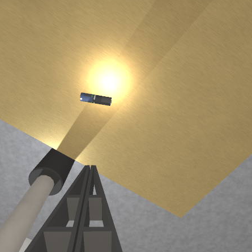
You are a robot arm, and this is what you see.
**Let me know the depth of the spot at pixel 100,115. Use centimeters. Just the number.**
32.0

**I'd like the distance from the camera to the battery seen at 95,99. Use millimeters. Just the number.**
289

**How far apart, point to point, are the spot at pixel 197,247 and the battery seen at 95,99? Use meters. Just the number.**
2.392

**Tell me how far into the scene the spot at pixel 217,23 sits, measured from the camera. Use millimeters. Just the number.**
284

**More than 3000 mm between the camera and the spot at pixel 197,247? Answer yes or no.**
No

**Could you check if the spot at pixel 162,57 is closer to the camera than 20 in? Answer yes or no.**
Yes

